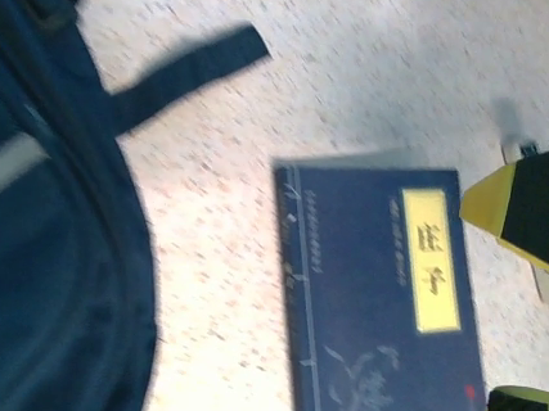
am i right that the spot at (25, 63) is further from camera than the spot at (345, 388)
No

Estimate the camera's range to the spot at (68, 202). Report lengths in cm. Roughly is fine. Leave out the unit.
17

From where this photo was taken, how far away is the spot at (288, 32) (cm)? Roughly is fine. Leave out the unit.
35

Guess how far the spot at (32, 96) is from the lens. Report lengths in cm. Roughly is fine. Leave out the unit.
19

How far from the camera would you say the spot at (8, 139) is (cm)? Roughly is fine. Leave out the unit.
17

